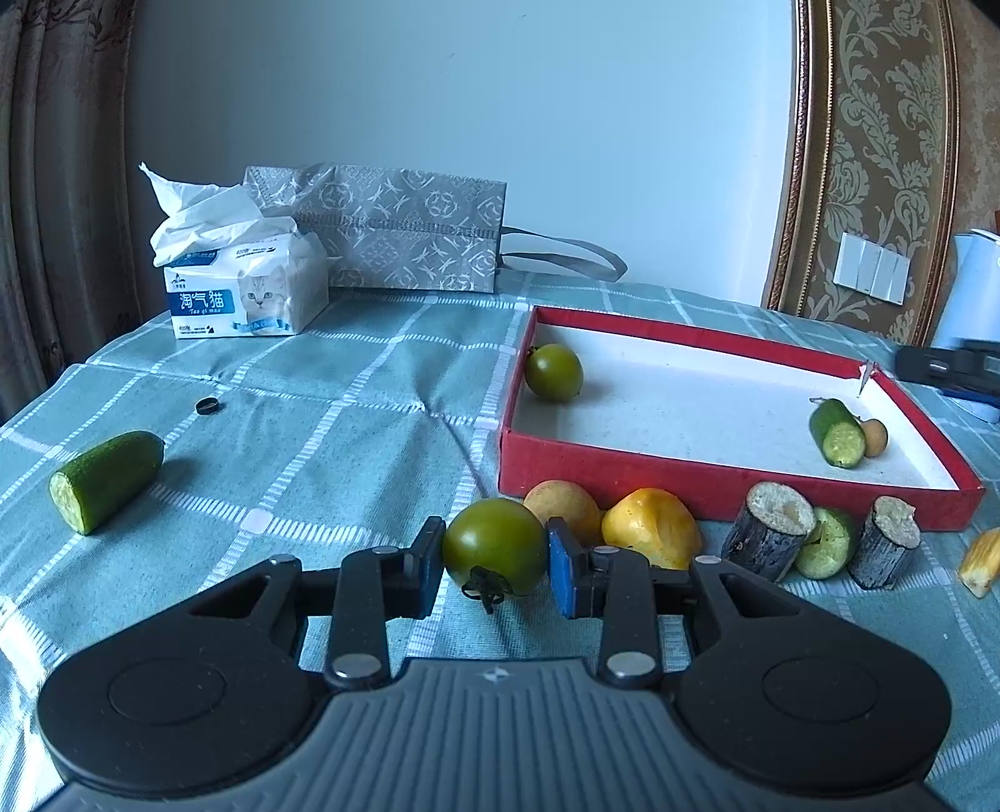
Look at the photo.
Turn the picture a quarter turn counterclockwise: would the green tomato at (494, 547) be below or above the small brown fruit at (875, 438)?
A) above B) below
-> B
Working left-to-right across the frame, which of the small brown fruit at (875, 438) and the tissue pack gets handled last, the small brown fruit at (875, 438) or the tissue pack?
A) the tissue pack B) the small brown fruit
-> B
Which way should a wrist camera swing, right or left, to re-center its view from the green tomato at (494, 547) to the tissue pack?
A) right B) left
-> B
Reading the image from its top edge downward, does the small brown fruit at (875, 438) come before the tissue pack?
A) no B) yes
-> A
